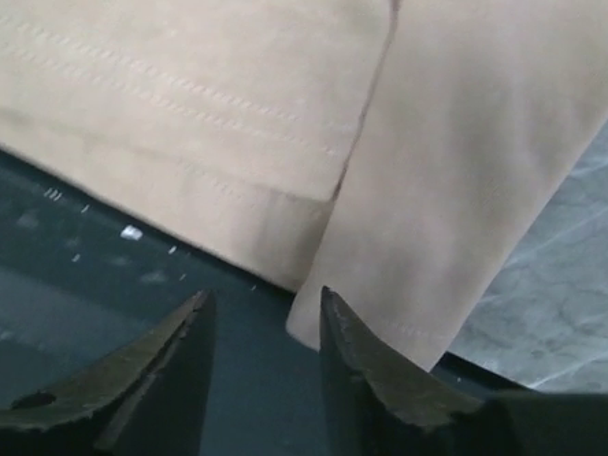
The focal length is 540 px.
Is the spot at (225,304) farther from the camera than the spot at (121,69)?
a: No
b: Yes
b
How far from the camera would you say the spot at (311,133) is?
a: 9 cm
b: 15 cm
b
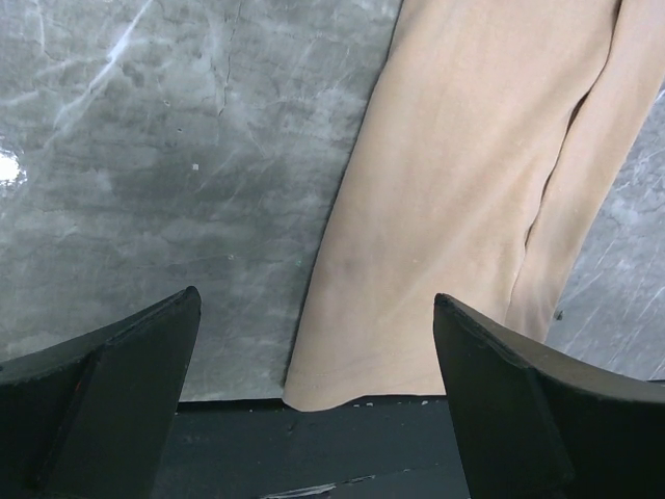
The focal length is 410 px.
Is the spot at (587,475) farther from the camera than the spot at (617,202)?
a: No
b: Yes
a
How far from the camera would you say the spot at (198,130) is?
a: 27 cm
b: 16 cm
b
